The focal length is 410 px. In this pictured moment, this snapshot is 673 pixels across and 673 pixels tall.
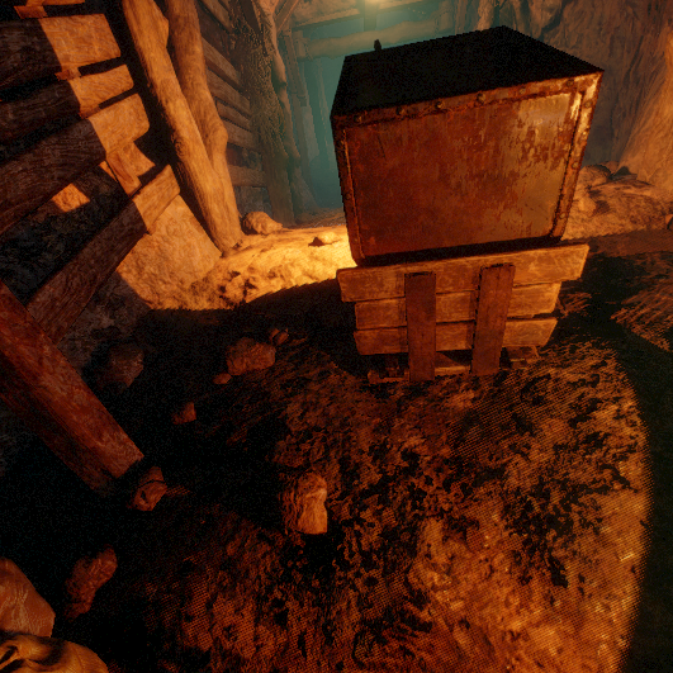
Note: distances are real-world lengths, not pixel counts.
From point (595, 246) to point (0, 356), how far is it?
12.9ft

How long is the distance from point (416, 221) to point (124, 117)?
7.95 ft

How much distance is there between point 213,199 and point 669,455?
3.82 metres

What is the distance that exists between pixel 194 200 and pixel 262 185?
317 cm

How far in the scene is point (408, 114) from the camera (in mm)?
1671

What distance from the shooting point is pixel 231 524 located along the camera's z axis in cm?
191

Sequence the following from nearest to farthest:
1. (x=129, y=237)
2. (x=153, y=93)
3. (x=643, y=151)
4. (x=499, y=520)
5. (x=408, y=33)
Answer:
(x=499, y=520), (x=129, y=237), (x=153, y=93), (x=643, y=151), (x=408, y=33)

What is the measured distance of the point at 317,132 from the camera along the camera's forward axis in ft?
49.8

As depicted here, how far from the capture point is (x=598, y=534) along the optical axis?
1.69m

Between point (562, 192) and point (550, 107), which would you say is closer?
point (550, 107)

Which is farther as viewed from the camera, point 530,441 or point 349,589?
point 530,441

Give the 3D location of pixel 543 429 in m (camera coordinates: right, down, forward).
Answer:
(1.07, 0.48, 2.08)

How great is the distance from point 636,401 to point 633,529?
697 millimetres

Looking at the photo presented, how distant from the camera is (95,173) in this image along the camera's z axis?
3106 mm

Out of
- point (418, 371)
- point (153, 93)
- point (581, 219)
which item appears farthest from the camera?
point (581, 219)

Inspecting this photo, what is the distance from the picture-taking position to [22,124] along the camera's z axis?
2.10m

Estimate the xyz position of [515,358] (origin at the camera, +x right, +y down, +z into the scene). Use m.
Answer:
(1.03, 0.13, 2.35)

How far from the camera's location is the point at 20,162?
6.70 ft

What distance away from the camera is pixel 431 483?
1994mm

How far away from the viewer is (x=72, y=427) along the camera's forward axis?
1.90 metres

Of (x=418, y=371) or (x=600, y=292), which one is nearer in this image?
(x=418, y=371)

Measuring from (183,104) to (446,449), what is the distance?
131 inches

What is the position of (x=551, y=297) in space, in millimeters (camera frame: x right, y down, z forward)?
(1104, -198, 2096)
